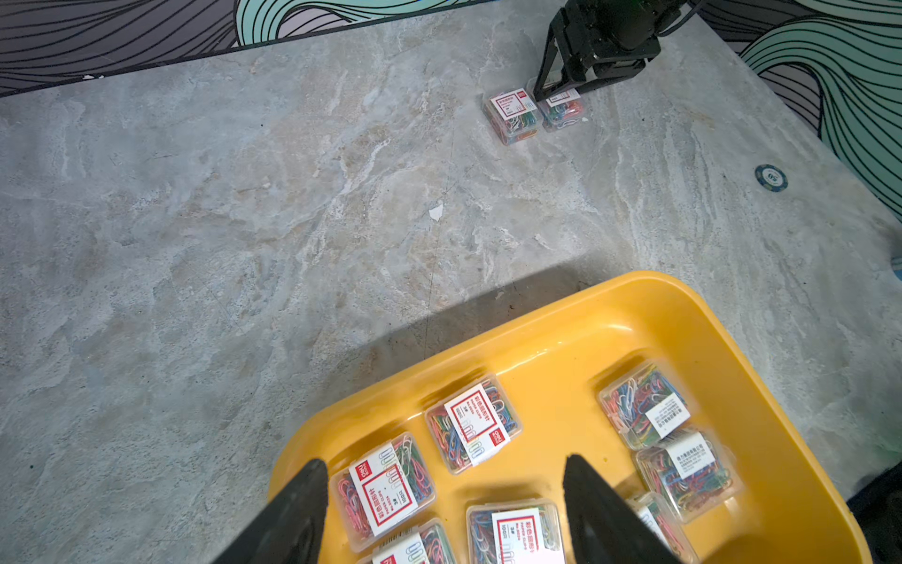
gripper lateral delta to the yellow tray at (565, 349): Right by 0.116 meters.
TCP approach distance the yellow tray: 0.185 meters.
